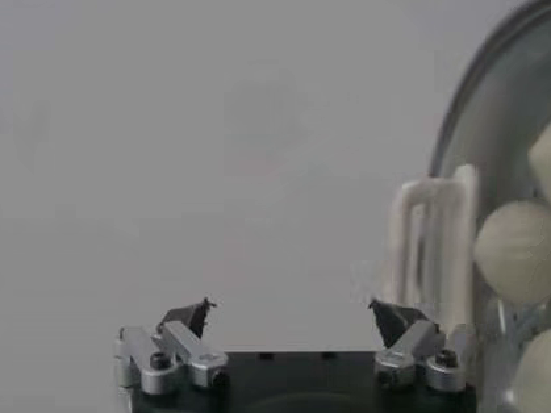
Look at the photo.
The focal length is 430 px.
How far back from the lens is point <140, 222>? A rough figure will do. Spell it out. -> twenty-three inches
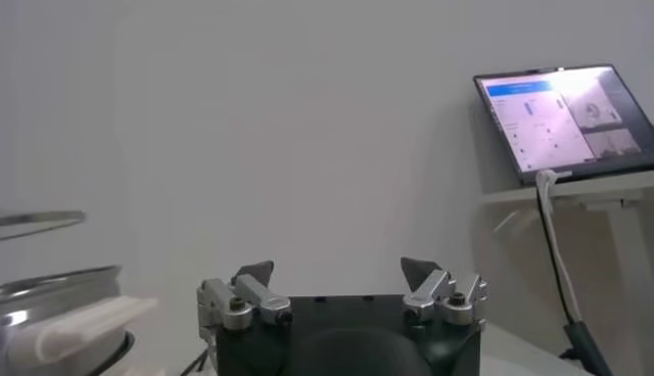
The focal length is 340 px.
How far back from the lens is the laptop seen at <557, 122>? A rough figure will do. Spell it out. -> twenty-six inches
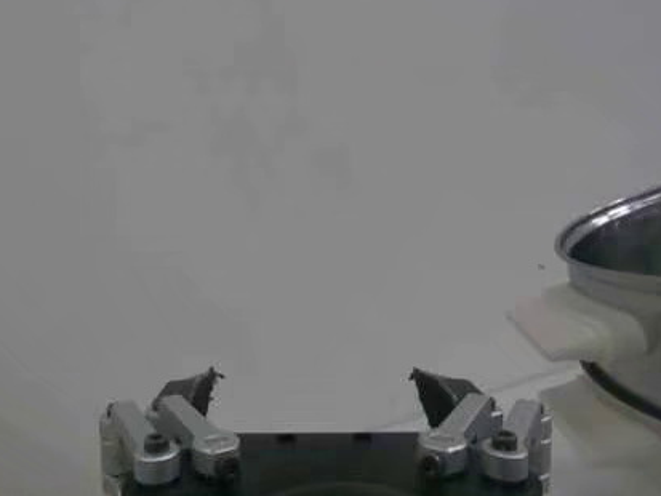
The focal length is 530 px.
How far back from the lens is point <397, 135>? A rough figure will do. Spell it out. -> twenty-three inches
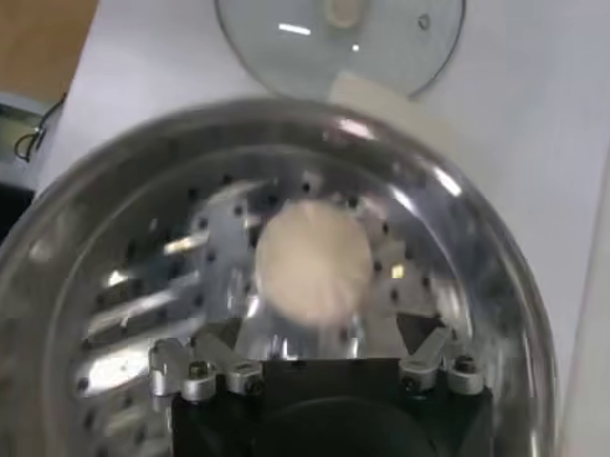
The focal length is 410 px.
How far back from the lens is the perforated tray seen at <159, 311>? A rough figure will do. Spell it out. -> eleven inches
